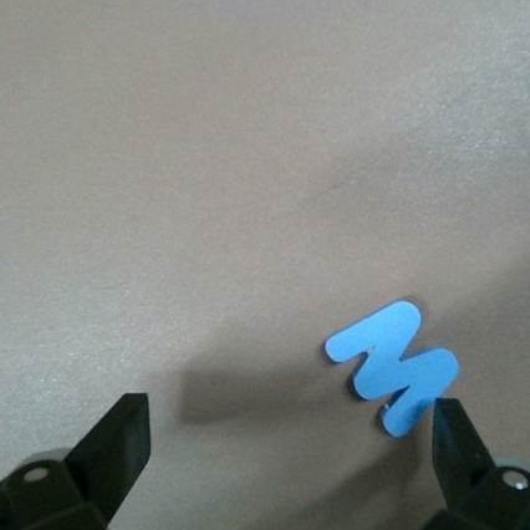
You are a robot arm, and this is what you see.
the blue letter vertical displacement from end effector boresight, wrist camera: Up by 1.8 cm
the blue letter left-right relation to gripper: Right
